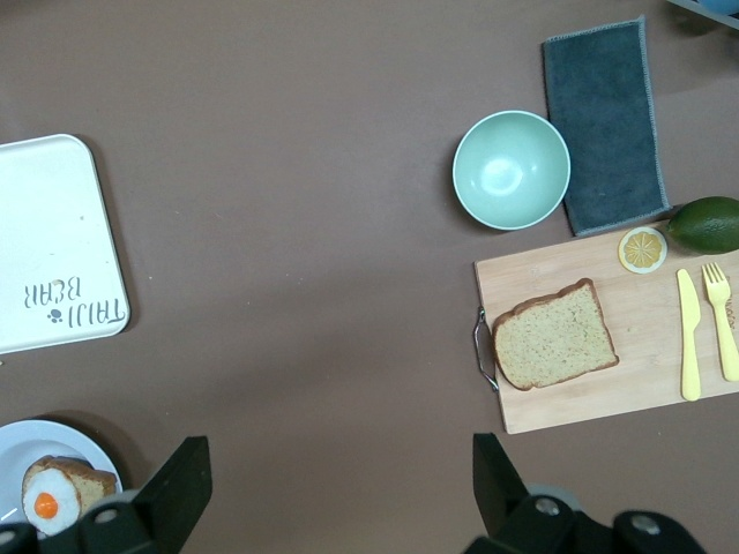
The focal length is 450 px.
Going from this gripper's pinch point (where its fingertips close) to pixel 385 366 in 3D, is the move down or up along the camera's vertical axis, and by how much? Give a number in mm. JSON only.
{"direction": "down", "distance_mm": 57}

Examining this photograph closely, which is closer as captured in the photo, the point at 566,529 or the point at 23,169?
the point at 566,529

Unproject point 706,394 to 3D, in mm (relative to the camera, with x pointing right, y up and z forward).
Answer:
(433, -150, 573)

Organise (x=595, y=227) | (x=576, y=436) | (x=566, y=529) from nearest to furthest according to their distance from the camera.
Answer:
1. (x=566, y=529)
2. (x=595, y=227)
3. (x=576, y=436)

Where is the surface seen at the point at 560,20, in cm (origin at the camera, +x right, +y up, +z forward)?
(22.6, 31.0, 53.0)

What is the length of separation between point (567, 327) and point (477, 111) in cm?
28.9

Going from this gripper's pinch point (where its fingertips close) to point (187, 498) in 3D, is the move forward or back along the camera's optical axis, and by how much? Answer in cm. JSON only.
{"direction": "back", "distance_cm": 3.4}

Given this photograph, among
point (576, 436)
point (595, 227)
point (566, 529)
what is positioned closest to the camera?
point (566, 529)

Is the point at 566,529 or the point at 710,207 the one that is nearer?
the point at 566,529

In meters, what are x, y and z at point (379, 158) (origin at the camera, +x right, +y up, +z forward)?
(0.009, 0.150, 0.559)

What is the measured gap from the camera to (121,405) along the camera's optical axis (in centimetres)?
61.5

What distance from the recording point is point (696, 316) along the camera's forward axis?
559 mm

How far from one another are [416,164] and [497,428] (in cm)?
36.5

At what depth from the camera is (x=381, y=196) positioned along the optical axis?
0.565 metres

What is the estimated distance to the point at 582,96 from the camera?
536 millimetres

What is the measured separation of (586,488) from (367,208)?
48.0cm

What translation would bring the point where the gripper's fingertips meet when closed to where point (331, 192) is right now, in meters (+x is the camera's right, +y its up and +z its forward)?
(-0.040, 0.169, 0.403)

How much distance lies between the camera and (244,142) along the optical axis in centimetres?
56.2

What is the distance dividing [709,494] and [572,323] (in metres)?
0.318

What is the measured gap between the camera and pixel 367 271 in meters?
0.578

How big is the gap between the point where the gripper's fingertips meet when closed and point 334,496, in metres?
0.522

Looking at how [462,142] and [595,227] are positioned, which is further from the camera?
[595,227]

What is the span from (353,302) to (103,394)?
373 mm

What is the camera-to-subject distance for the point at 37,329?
0.603 meters

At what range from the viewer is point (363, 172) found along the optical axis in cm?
56.2

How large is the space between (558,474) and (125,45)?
2.601ft

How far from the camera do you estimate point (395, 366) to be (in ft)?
1.948
